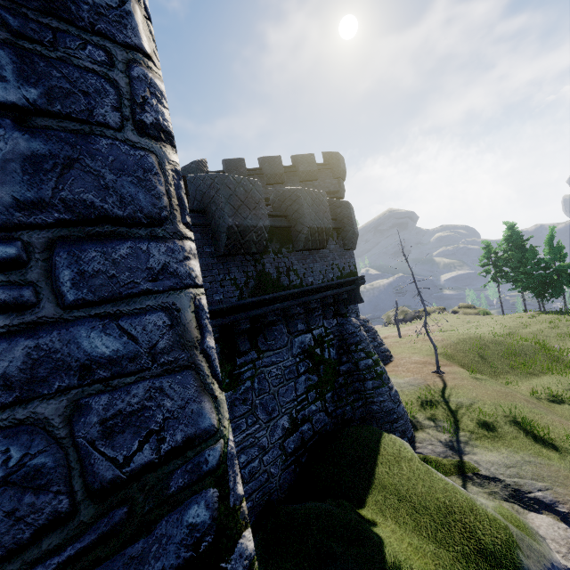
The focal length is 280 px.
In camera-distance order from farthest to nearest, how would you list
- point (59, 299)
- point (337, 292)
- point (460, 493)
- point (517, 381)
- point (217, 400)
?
point (517, 381) → point (337, 292) → point (460, 493) → point (217, 400) → point (59, 299)

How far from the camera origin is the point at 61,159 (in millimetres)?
1168

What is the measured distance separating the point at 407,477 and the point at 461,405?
6.72m

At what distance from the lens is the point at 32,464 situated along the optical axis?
0.98m

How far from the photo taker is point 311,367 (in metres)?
9.80

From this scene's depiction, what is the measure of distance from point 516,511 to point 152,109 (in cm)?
1175

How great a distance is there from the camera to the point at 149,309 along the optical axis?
133 cm

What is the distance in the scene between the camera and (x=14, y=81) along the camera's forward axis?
110 centimetres

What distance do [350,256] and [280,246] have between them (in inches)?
159

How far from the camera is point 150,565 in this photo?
1188mm

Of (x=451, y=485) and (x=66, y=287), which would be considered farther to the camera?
(x=451, y=485)

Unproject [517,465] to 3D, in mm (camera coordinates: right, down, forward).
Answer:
(7470, 5784, 9141)

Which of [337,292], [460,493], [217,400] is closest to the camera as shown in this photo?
[217,400]

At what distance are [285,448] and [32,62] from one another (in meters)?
9.39

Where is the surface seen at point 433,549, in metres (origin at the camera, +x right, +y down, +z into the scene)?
(3.15, 5.64, 6.06)

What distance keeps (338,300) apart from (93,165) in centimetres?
1050

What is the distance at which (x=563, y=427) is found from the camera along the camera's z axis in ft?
34.8

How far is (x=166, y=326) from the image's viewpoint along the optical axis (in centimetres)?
138

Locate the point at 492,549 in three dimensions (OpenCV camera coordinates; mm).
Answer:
(4273, 5425, 5855)

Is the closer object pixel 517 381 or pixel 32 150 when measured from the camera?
pixel 32 150

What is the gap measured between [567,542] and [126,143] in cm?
1165

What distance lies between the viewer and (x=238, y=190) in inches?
275
